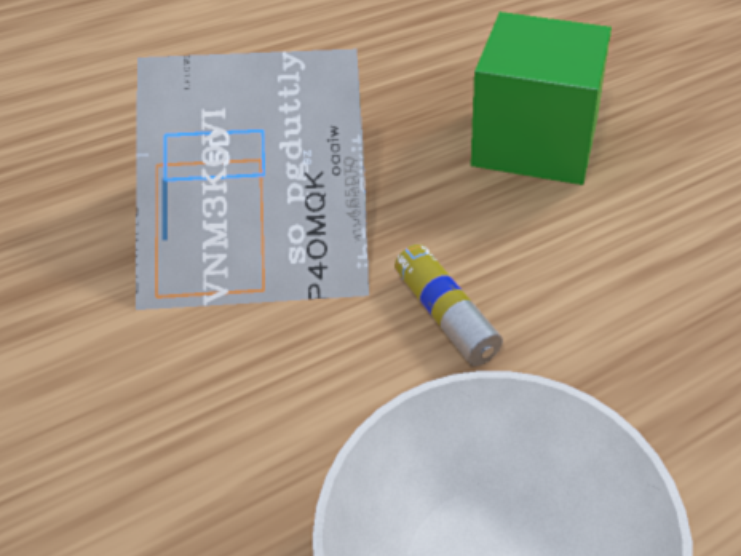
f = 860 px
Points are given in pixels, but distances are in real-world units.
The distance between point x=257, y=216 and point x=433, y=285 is 9.3 cm.
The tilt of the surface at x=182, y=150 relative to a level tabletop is 37°.
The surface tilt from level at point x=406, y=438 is 61°.
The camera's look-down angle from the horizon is 47°.
